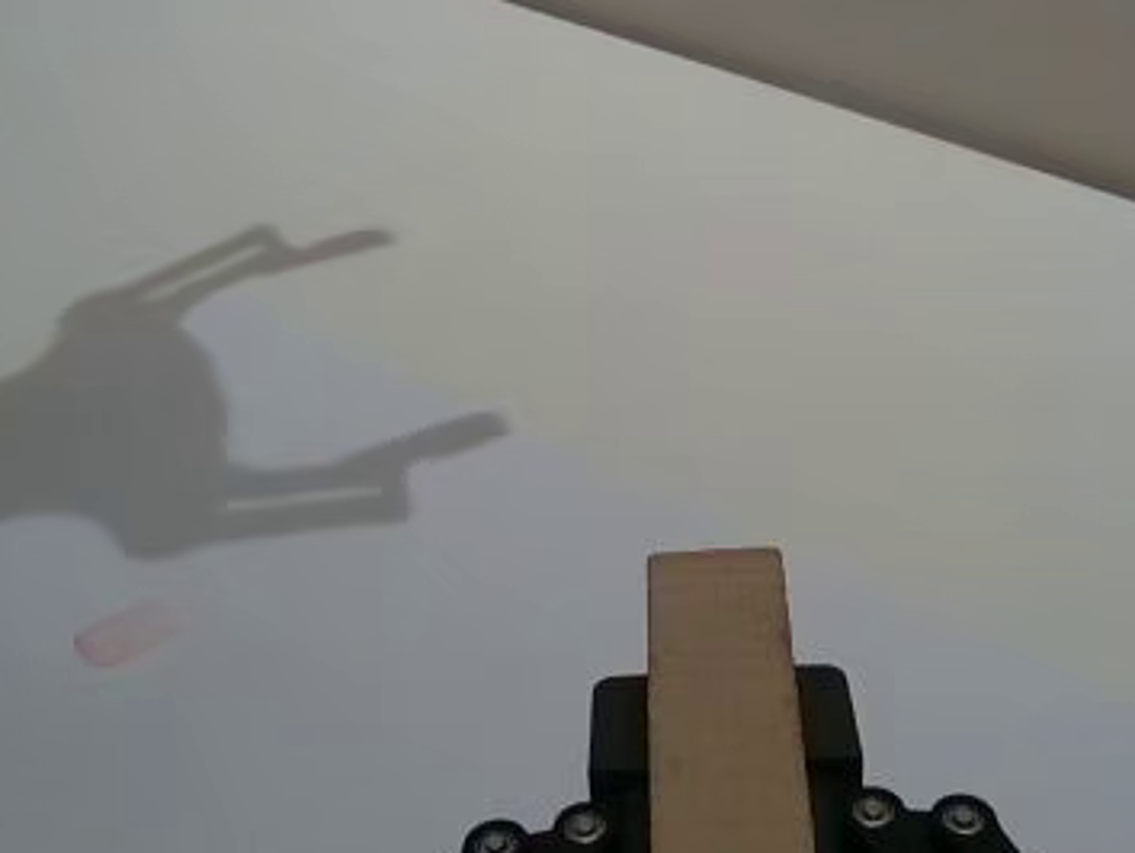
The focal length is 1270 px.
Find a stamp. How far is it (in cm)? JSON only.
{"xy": [723, 723], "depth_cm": 14.7}
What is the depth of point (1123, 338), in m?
0.333
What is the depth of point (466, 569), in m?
0.268
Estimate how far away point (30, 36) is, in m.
0.449
